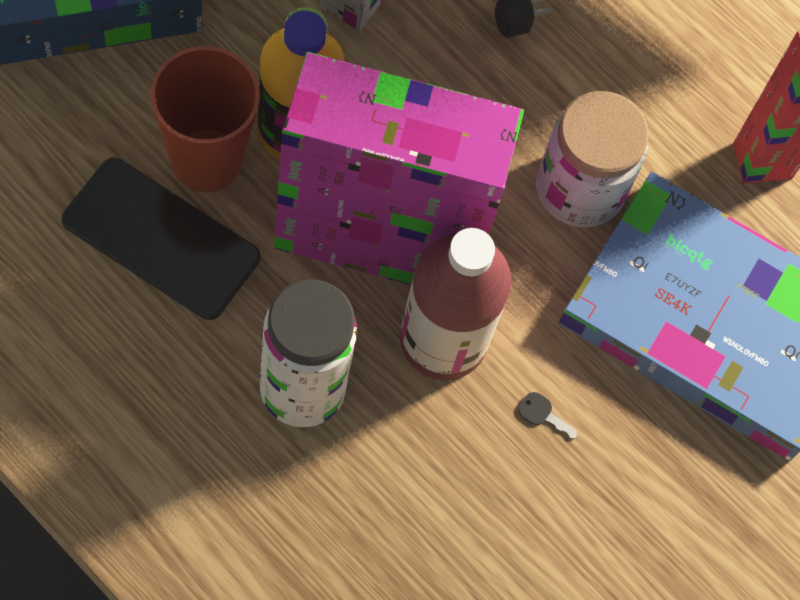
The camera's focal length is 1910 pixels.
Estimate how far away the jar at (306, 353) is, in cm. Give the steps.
Real size ~ 6.2 cm
Edge pixels: (262, 350), (351, 356)
Size in pixels = sqrt((351 - 262)**2 + (356 - 350)**2) = 89 px
Depth = focal length * real size / size in pixels = 1910 * 6.2 / 89 = 133.1 cm
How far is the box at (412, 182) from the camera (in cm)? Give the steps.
Real size ~ 15.3 cm
Edge pixels: (281, 147), (498, 205)
Size in pixels = sqrt((498 - 281)**2 + (205 - 147)**2) = 225 px
Depth = focal length * real size / size in pixels = 1910 * 15.3 / 225 = 129.9 cm
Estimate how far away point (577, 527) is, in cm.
140.6
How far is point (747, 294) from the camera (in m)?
1.452
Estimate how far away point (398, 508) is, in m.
1.399
